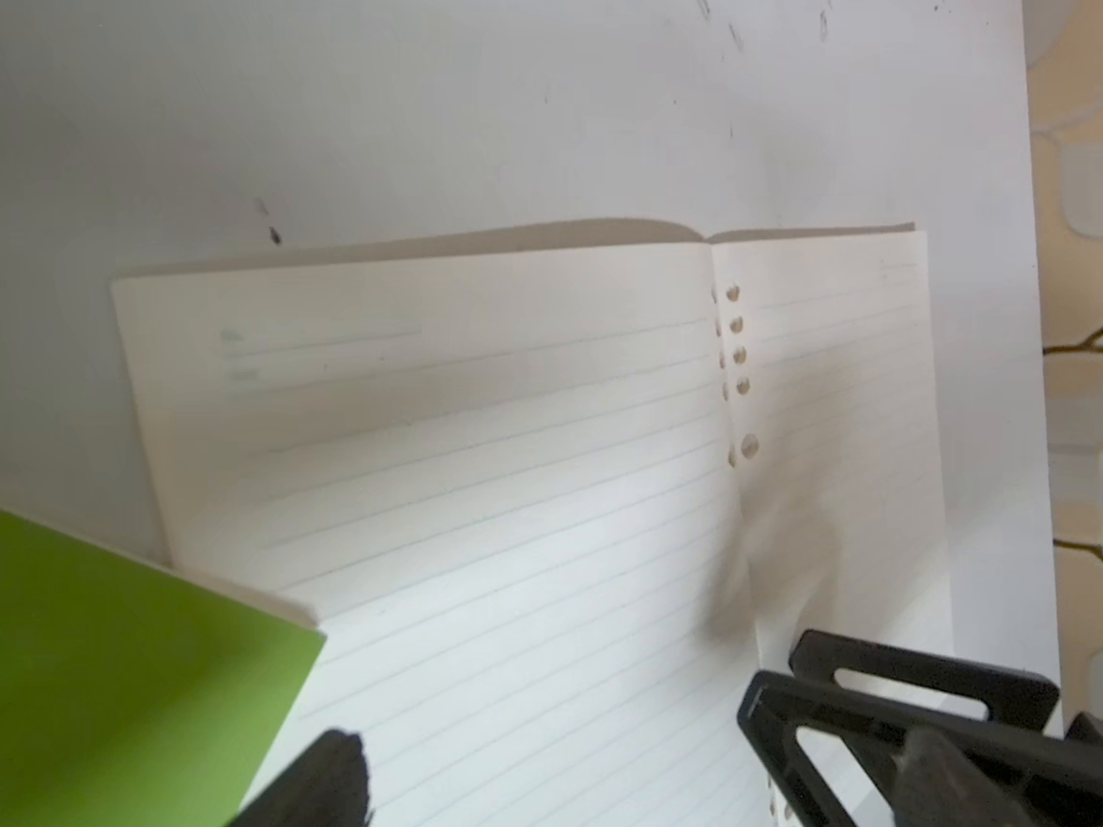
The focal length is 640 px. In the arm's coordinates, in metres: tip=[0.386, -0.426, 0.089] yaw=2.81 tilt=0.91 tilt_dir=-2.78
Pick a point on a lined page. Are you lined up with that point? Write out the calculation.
Lined page: pixel (512, 475)
Where the gripper would land if lowered vertically: (432, 660)
Error right in the image ≈ 0.019 m
Error up in the image ≈ 0.037 m
Image right, in the arm's axes = (cos(yaw), sin(yaw)) = (cos(2.81), sin(2.81)) = (-0.946, 0.326)
Image up, in the arm's axes = (-sin(yaw), cos(yaw)) = (-0.326, -0.946)
Move = error right × image right + error up × image up = 0.019 × (-0.946, 0.326) + 0.037 × (-0.326, -0.946) = (-0.030, -0.029) m
New position = tip + move = (0.386, -0.426) + (-0.030, -0.029) = (0.356, -0.455) m
Length of the move = √((-0.030)² + (-0.029)²) = 0.042 m
Lined up (within 0.02 m)? 0.042 ≥ 0.02, so no
